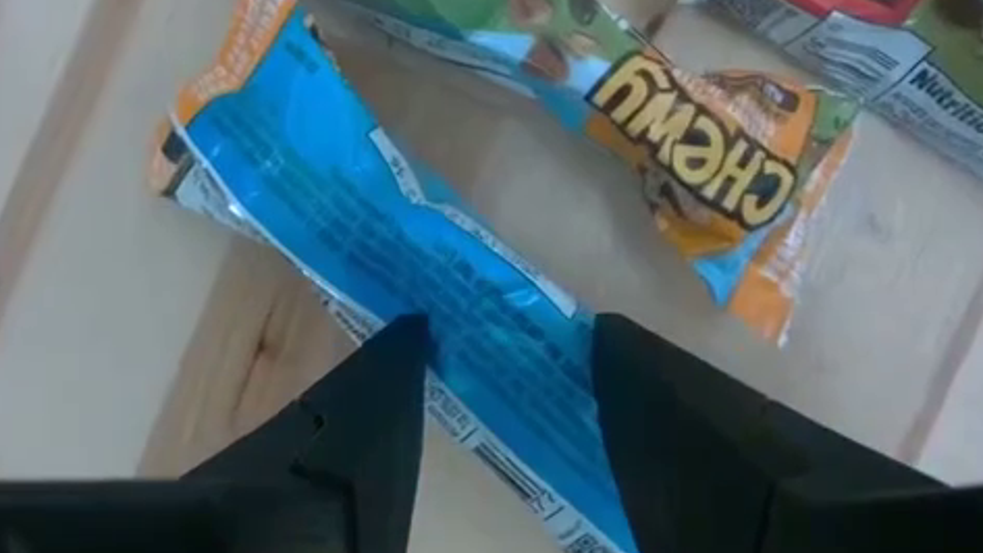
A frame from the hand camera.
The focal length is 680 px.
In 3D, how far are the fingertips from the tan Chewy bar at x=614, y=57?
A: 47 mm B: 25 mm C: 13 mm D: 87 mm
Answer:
A: 47 mm
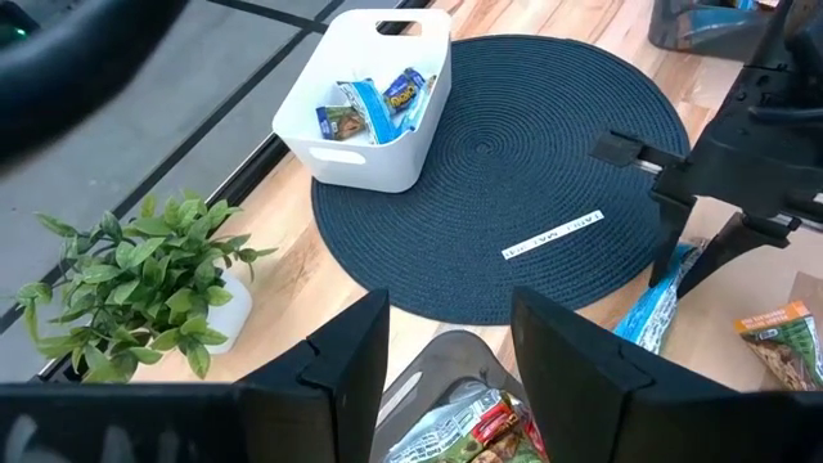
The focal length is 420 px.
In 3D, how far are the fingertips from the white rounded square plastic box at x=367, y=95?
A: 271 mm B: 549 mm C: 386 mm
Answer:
C: 386 mm
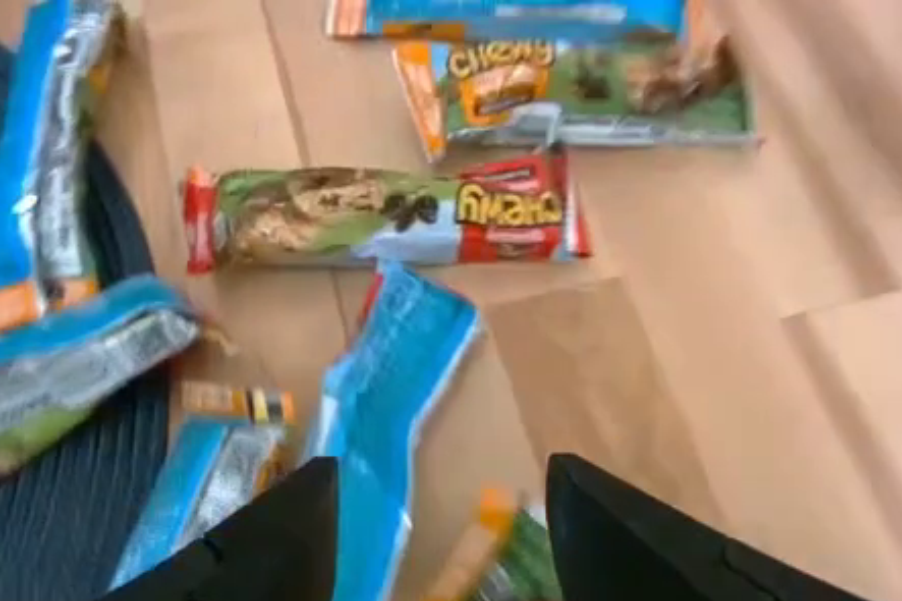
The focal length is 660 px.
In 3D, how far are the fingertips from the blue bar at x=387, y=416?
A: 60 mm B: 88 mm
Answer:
A: 60 mm
